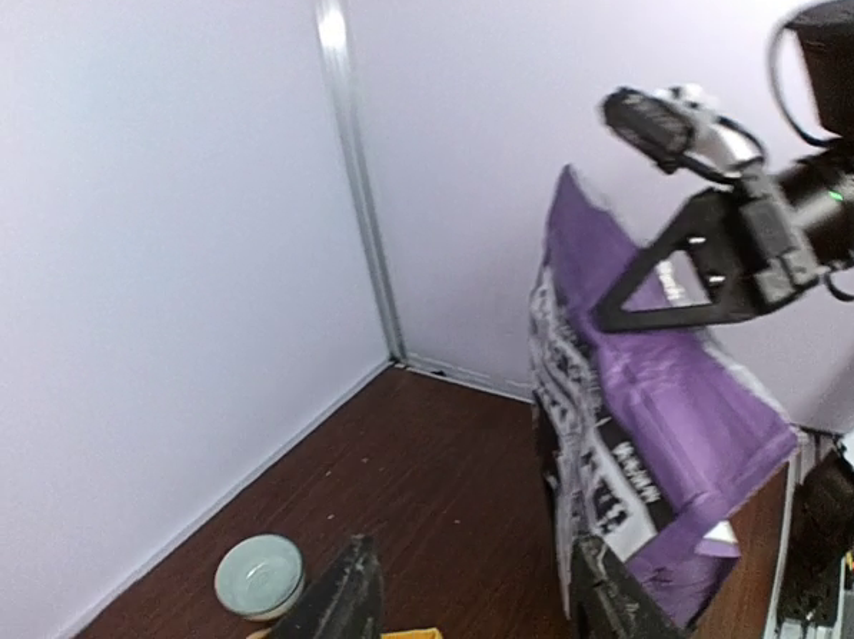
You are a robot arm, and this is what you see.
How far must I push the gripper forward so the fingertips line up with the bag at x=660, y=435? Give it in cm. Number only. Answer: 9.6
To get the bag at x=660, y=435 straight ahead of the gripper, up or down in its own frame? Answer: down
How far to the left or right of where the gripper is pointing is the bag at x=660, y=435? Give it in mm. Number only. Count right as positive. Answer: +83
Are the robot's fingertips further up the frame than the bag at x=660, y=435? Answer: no
